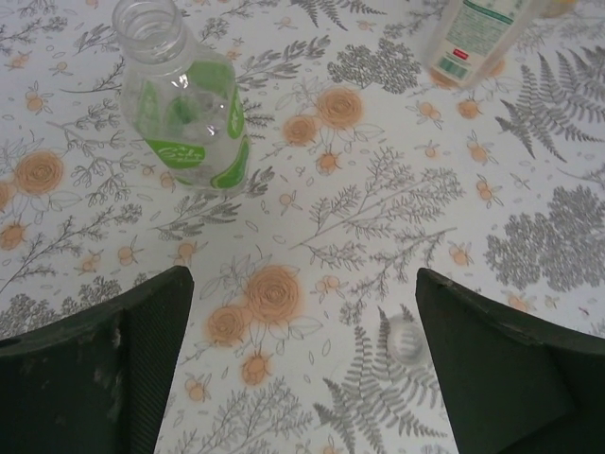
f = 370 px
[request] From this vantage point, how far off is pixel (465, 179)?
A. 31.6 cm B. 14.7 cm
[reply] A
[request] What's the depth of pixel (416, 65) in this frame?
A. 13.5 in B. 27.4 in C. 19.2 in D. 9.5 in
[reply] A
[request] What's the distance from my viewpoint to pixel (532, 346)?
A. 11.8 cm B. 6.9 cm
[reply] B
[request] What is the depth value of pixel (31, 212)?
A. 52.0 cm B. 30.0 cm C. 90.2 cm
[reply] B
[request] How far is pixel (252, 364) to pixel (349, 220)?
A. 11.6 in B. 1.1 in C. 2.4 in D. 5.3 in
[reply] D
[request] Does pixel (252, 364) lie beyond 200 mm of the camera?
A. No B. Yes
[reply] B
